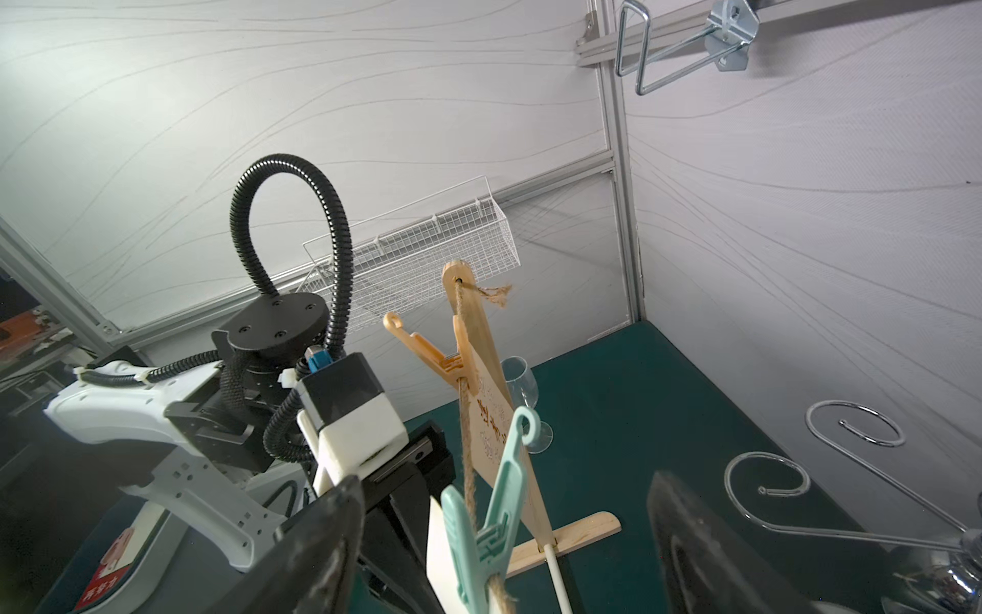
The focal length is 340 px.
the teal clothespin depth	12.2cm.
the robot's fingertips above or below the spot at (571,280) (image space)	Below.
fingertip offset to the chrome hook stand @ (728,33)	Right by 20.4cm, up by 15.1cm and forward by 32.7cm.
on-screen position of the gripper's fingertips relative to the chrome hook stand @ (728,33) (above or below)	Below.
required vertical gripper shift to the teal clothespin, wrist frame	Down by 4.2cm.
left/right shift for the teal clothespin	Left by 0.8cm.
